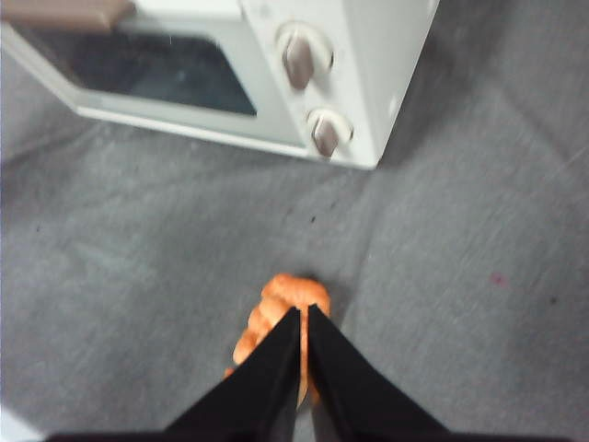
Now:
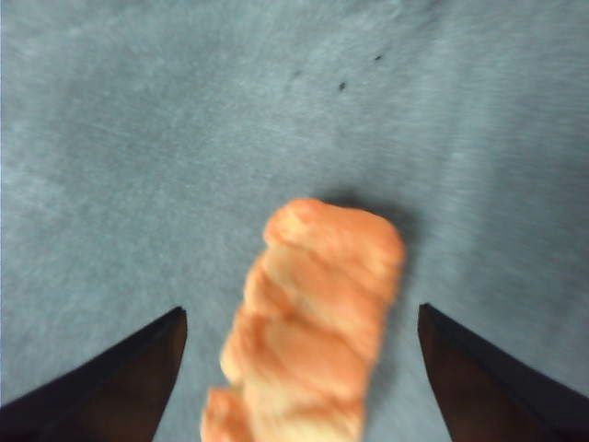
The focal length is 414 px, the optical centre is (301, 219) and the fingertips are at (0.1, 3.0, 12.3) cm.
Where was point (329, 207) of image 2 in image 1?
[293, 278]
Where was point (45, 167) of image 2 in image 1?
[148, 259]
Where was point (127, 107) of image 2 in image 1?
[197, 227]
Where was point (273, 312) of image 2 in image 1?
[260, 330]
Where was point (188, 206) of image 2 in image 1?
[225, 281]
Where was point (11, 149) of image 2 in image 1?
[130, 249]
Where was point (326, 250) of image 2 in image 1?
[289, 299]
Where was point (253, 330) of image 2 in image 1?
[250, 337]
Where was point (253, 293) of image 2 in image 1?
[252, 321]
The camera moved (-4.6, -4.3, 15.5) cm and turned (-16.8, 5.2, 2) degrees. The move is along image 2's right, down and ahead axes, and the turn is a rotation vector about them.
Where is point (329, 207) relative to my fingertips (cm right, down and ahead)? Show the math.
Same point in image 1: (293, 278)
Lens distortion: small
With the camera's turn undone = (293, 278) rotated by (16.8, -5.2, -2) degrees = (255, 157)
Disparity in x = 255 − 329 = -74 px
Pixels from centre = 255 − 301 = -46 px
Depth = (focal length × move right − pixels from centre × move ahead) / disparity = (414 × (-4.6) − (-46) × 15.5) / (-74) = (-1904.4 − (-713)) / (-74) = -1191.4 / (-74) = 16.1 cm
Right of the camera = (x − centre x) × depth / focal length = (329 − 301) × 16.1 / 414 = 1.1 cm
Down from the camera = (y − centre y) × depth / focal length = (207 − 219) × 16.1 / 414 = -0.5 cm
From the fingertips = (right, down, depth) − fingertips = (1.1, -0.5, 16.1) − (0.1, 3.0, 12.3) = (1.0, -3.5, 3.8) cm
Is that point where the fingertips would close? no
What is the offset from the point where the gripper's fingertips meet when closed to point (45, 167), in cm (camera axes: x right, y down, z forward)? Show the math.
Same point in image 1: (148, 259)
Lens distortion: small
With the camera's turn undone = (148, 259) rotated by (16.8, -5.2, -2) degrees = (100, 142)
Disparity in x = 100 − 45 = 55 px
Pixels from centre = 100 − 301 = -201 px
Depth = (focal length × move right − pixels from centre × move ahead) / disparity = (414 × (-4.6) − (-201) × 15.5) / 55 = (-1904.4 − (-3115.5)) / 55 = 1211.1 / 55 = 22.0 cm
Right of the camera = (x − centre x) × depth / focal length = (45 − 301) × 22.0 / 414 = -13.6 cm
Down from the camera = (y − centre y) × depth / focal length = (167 − 219) × 22.0 / 414 = -2.8 cm
From the fingertips = (right, down, depth) − fingertips = (-13.6, -2.8, 22.0) − (0.1, 3.0, 12.3) = (-13.7, -5.8, 9.7) cm
Is that point where the fingertips would close? no
